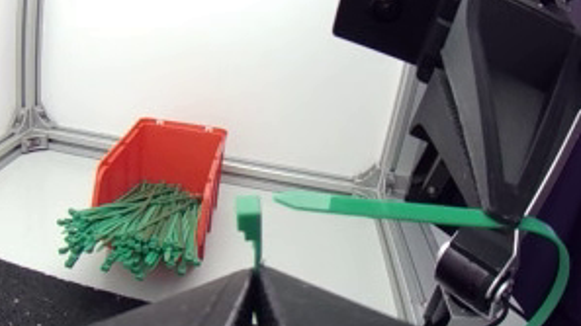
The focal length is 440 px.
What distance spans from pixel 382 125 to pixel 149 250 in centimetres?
50.9

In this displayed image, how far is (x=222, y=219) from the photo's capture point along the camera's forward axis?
2.241 feet

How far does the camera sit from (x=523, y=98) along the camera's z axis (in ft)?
0.441

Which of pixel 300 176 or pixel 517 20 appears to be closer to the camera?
pixel 517 20

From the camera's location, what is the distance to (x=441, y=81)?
0.512 feet

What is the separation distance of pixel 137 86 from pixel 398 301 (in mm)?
576

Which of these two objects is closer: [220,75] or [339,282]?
[339,282]

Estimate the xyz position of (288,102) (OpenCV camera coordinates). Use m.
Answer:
(-0.003, -0.107, 0.781)

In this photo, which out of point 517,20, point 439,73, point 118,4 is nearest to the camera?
point 517,20

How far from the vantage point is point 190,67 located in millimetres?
758

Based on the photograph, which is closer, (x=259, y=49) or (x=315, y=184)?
(x=259, y=49)

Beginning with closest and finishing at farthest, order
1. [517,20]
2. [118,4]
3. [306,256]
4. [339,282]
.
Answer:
[517,20] < [339,282] < [306,256] < [118,4]

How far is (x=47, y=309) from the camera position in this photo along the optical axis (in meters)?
0.412

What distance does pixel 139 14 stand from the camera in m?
0.721

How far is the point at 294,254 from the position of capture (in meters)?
0.630

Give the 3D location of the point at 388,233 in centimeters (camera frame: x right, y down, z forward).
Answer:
(15.3, 10.9, 67.1)

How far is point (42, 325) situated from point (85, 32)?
21.79 inches

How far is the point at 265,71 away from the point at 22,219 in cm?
46.9

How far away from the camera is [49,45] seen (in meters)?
0.741

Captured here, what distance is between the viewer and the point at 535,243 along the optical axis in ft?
3.001

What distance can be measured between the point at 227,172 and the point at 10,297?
1.518 ft

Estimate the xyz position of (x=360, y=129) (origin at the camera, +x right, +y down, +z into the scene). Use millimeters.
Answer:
(129, -60, 799)

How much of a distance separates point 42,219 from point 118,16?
38.4 cm
